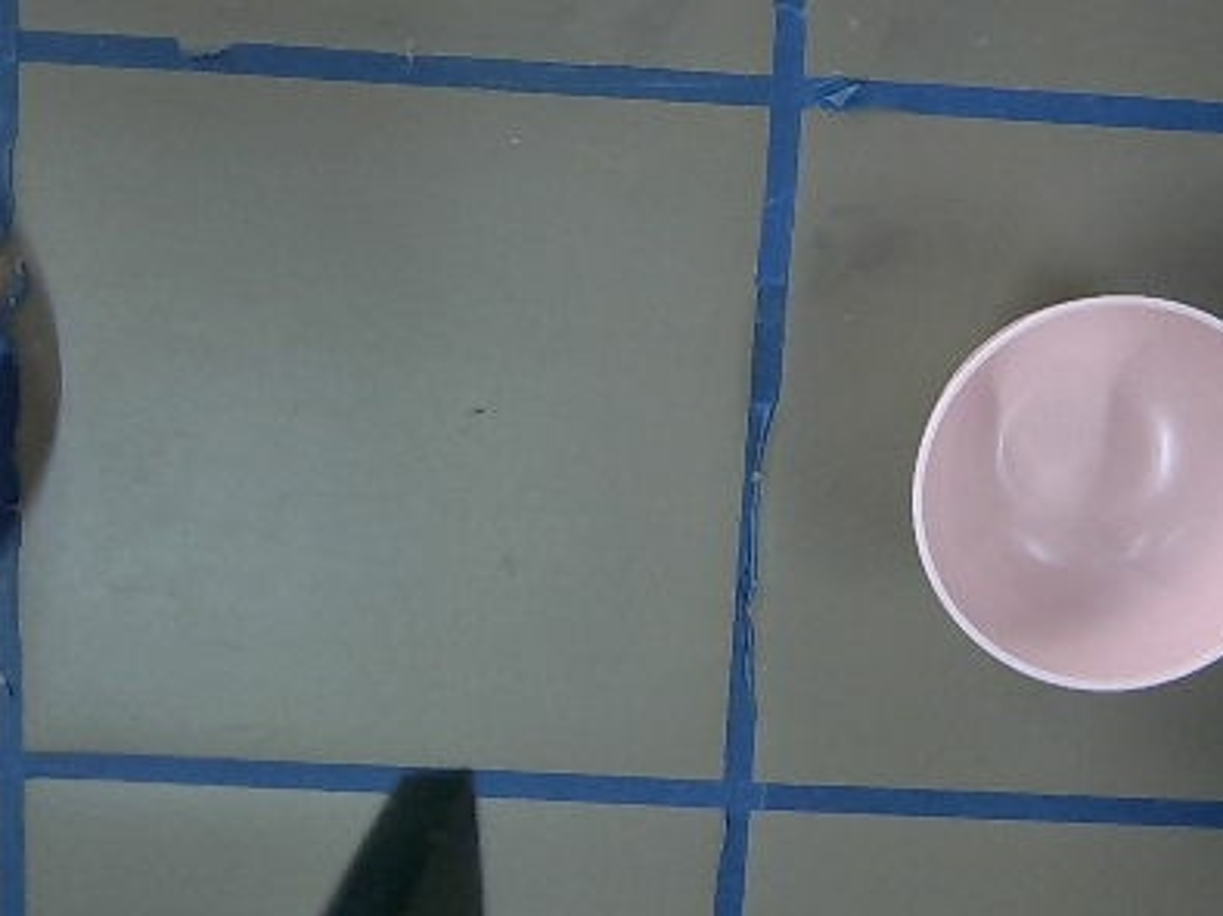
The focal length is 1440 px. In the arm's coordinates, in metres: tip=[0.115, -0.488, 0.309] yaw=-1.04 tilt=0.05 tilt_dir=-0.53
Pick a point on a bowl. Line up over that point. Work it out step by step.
Bowl: pixel (1115, 489)
Spot straight below the gripper: (806, 379)
Offset right in the picture ≈ 0.101 m
Offset up in the picture ≈ -0.039 m
Picture right, in the arm's axes = (cos(yaw), sin(yaw)) = (cos(-1.04), sin(-1.04)) = (0.506, -0.862)
Picture up, in the arm's axes = (-sin(yaw), cos(yaw)) = (0.862, 0.506)
Move = offset right · picture right + offset up · picture up = 0.101 · (0.506, -0.862) + (-0.039) · (0.862, 0.506) = (0.017, -0.107) m
Target = tip + move = (0.115, -0.488) + (0.017, -0.107) = (0.132, -0.595) m
Length of the move = √(0.017² + (-0.107)²) = 0.108 m
Lined up before the move (within 0.02 m)? 0.108 ≥ 0.02, so no
